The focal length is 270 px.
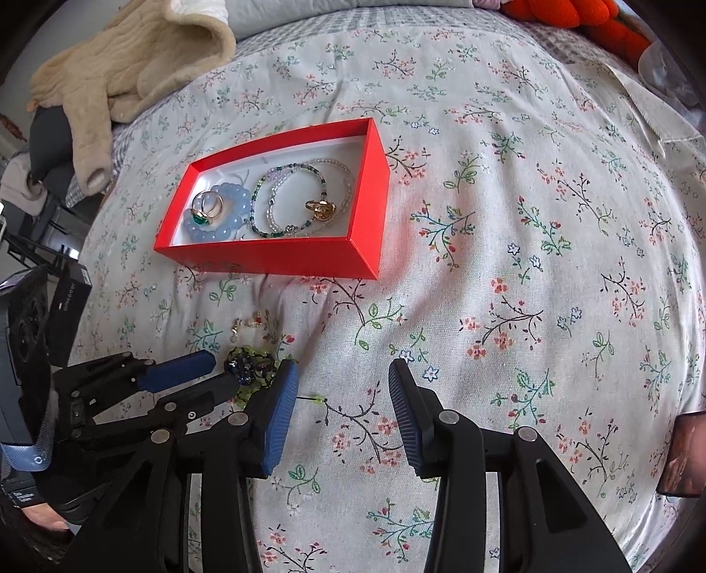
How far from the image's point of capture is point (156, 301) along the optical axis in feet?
0.768

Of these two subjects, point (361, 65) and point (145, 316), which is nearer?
point (145, 316)

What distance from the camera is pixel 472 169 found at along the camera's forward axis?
177 millimetres

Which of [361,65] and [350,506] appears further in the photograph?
[361,65]

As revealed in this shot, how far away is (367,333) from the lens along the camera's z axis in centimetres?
16.5

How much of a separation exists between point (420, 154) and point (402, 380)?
0.181m

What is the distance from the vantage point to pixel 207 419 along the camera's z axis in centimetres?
18.1

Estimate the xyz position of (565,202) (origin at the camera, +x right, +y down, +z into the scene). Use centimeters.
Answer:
(17.2, -7.4, 15.0)

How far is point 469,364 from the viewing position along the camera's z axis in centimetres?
14.6

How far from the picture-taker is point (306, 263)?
0.540 feet

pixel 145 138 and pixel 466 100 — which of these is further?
pixel 145 138

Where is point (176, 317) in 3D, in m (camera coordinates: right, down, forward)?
(-0.161, 0.018, 0.222)

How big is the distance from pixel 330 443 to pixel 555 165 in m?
0.275

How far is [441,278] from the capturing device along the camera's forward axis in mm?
165

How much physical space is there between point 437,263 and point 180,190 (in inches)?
8.91

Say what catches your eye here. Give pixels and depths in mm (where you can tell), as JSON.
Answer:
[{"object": "green bead bracelet", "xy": [251, 373]}, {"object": "floral bedspread", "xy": [507, 273], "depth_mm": 152}]

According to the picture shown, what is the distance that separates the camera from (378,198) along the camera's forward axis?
0.166m

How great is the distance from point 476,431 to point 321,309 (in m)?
0.124
